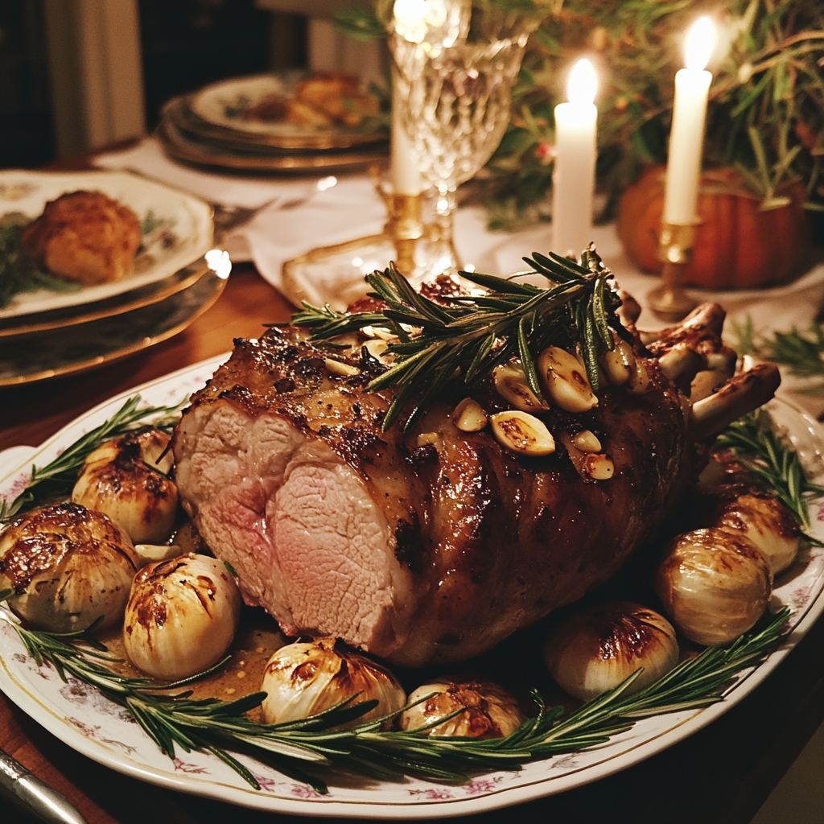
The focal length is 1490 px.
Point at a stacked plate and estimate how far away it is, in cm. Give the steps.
Location: (263, 132)
Edges: (162, 118), (388, 145)
Size in pixels = sqrt((388 - 162)**2 + (145 - 118)**2) = 228 px
True size ~ 21.0 cm
Distance = focal length * true size / size in pixels = 1490 * 21.0 / 228 = 137.2 cm
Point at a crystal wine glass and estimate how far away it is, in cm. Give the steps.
Location: (454, 118)
Edges: (434, 274), (464, 44)
Size in pixels = sqrt((464 - 434)**2 + (274 - 44)**2) = 232 px
True size ~ 17.4 cm
Distance = focal length * true size / size in pixels = 1490 * 17.4 / 232 = 111.7 cm
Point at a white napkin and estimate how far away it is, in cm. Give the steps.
Location: (278, 219)
Edges: (95, 162), (379, 229)
Size in pixels = sqrt((379 - 95)**2 + (229 - 162)**2) = 292 px
True size ~ 25.3 cm
Distance = focal length * true size / size in pixels = 1490 * 25.3 / 292 = 129.1 cm
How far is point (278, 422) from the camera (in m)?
0.786
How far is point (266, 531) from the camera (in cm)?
81.0
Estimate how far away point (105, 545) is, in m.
0.799
